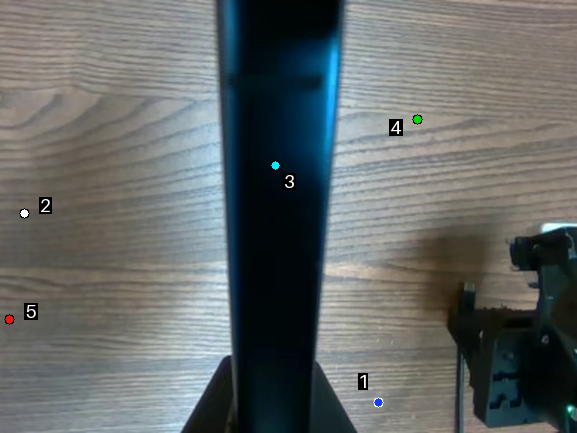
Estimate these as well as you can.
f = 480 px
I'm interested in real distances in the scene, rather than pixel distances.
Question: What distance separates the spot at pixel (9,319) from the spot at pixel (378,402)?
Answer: They're about 0.292 m apart.

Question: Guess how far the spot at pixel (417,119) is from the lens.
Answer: I'd say 0.394 m.

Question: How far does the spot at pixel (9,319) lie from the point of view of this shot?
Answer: Close to 0.335 m.

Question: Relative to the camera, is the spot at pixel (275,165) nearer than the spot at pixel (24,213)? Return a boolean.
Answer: True

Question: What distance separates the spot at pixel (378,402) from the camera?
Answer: 0.406 m from the camera.

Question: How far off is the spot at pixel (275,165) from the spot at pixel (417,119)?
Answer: It's about 0.370 m.

